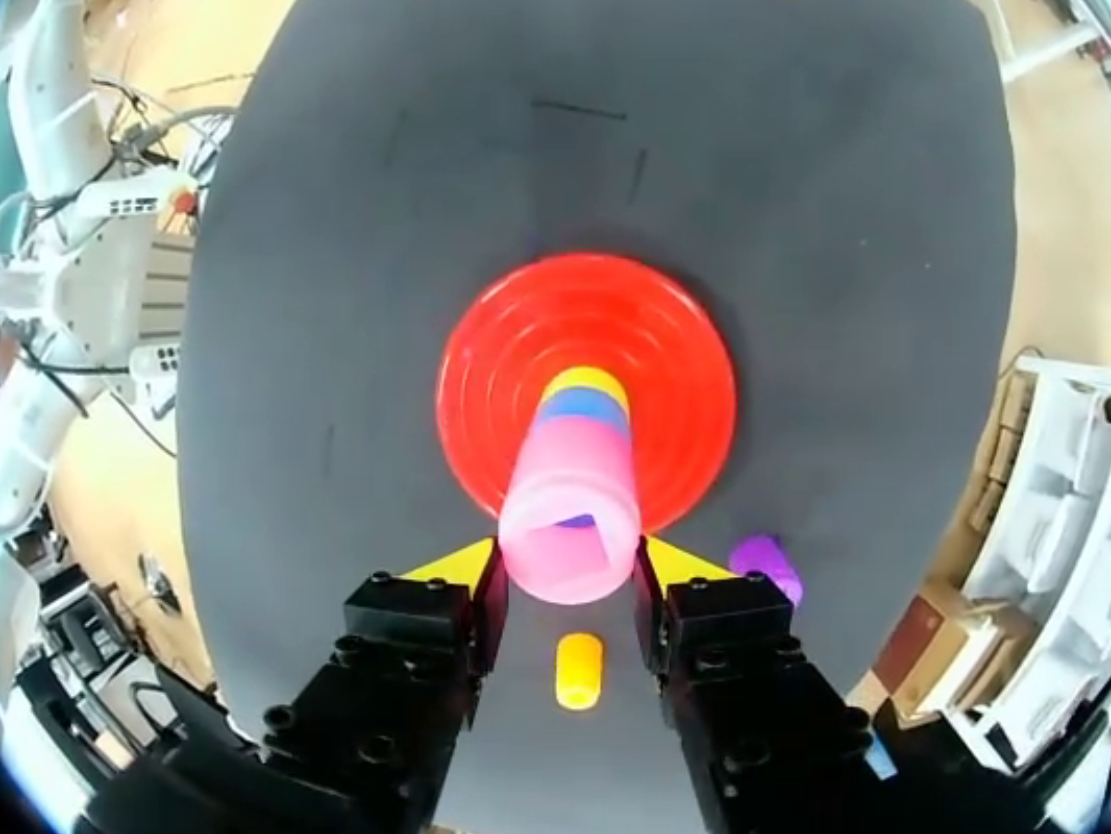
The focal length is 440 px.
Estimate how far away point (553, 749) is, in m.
0.305
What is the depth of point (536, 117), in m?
0.227
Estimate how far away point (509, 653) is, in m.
0.285
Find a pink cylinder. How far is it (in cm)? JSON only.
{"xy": [570, 522], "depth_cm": 11.0}
